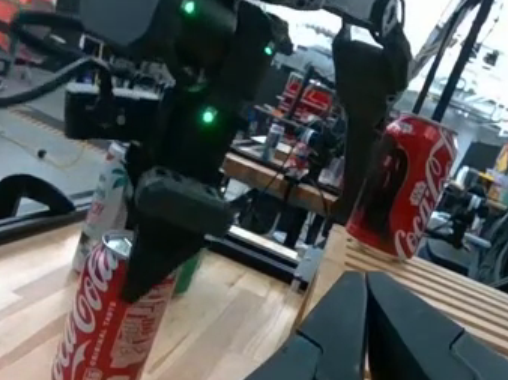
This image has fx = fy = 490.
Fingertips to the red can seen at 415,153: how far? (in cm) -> about 35.9 centimetres
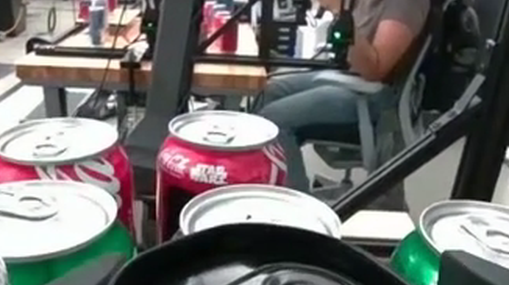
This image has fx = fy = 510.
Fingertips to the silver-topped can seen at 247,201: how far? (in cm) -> about 7.4 centimetres
